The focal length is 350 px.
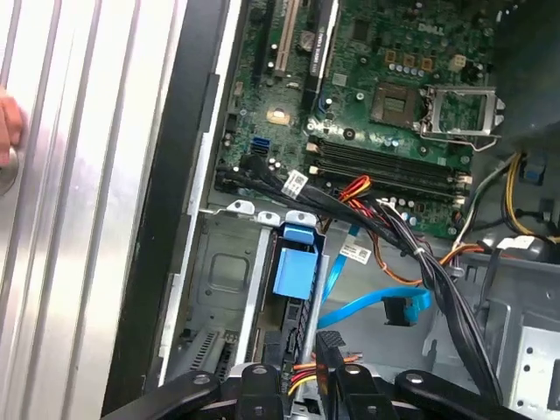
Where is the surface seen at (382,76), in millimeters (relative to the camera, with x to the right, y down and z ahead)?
(104, -136, 342)

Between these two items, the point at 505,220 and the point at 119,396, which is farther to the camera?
the point at 505,220

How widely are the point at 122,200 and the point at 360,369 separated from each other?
30.7 cm

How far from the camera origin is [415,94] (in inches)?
13.35

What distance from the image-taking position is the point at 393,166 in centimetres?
33.3

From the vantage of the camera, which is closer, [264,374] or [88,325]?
[264,374]

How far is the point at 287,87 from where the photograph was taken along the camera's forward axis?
1.109 feet

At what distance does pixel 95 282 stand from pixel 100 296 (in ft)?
0.049

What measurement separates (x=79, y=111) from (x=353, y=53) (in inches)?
11.14

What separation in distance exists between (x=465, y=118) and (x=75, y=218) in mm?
403

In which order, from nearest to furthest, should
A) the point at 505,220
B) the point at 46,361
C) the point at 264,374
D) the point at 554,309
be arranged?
the point at 264,374, the point at 554,309, the point at 505,220, the point at 46,361

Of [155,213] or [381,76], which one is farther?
[381,76]

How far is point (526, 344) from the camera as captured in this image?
194 mm

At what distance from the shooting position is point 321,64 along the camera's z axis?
0.269 metres

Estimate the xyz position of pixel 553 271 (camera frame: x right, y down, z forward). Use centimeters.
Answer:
(17.4, 3.6, 21.7)

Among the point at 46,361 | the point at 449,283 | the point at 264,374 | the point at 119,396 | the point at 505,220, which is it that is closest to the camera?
the point at 264,374

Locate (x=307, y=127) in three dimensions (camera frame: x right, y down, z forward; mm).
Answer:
(29, -84, 336)

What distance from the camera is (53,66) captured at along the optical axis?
0.350m

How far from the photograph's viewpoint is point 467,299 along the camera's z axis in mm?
293

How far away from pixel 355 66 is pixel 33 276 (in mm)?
385

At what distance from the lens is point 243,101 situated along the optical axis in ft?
1.104

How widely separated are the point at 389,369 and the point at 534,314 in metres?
0.161

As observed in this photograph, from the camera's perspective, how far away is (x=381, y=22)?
0.344 m
